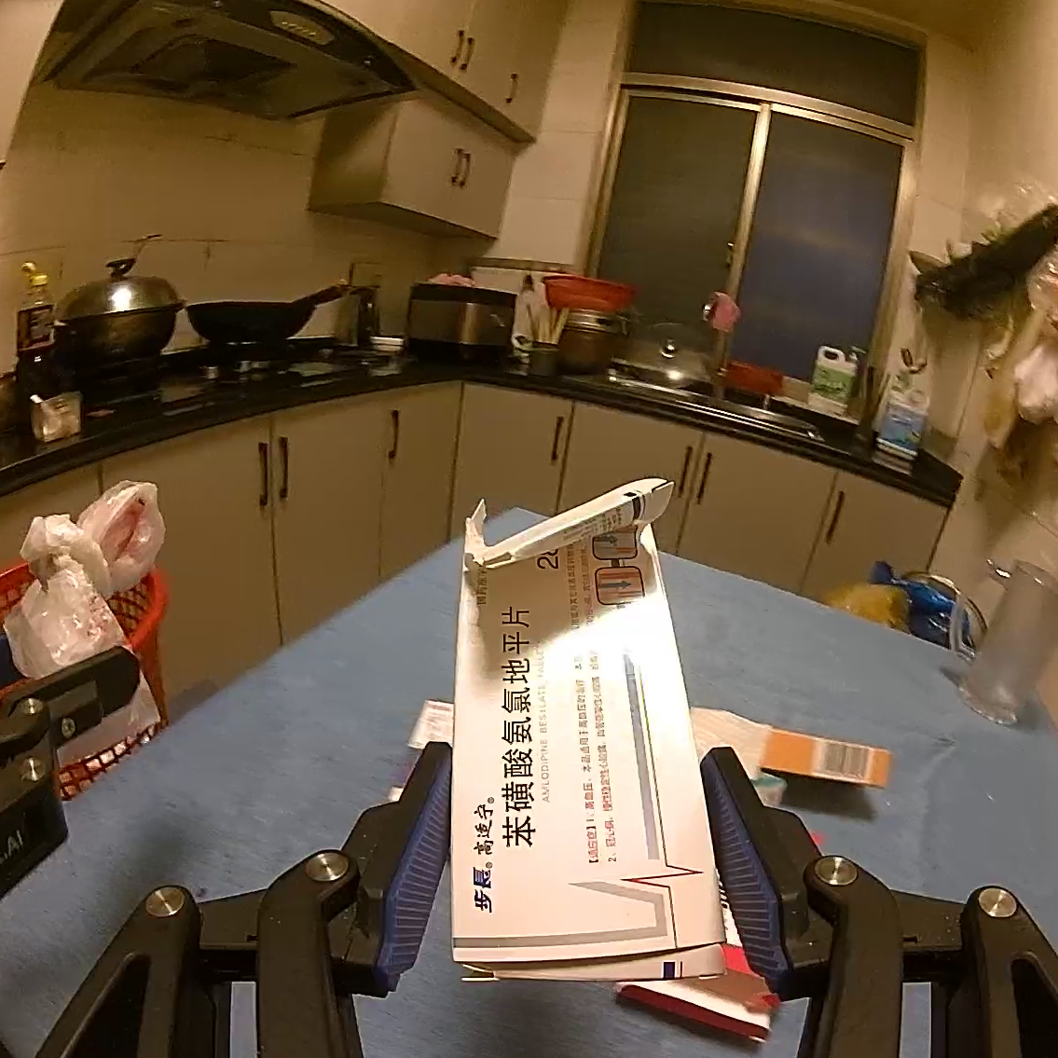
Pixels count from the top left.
Find a flattened white medicine box and give the pixel. -> (578, 758)
